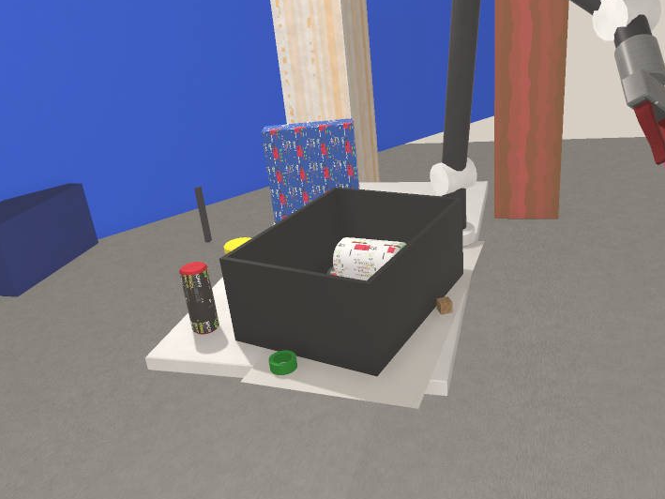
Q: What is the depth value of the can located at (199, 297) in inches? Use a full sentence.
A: Along the camera's viewing axis, the can located at (199, 297) is 46.1 in out.
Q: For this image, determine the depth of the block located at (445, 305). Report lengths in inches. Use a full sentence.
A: From the viewpoint of this photo, the block located at (445, 305) is 46.2 in away.
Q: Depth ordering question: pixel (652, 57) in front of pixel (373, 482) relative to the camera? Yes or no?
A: yes
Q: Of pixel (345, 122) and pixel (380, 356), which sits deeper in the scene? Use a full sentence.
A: Of pixel (345, 122) and pixel (380, 356), the one farther from the camera is pixel (345, 122).
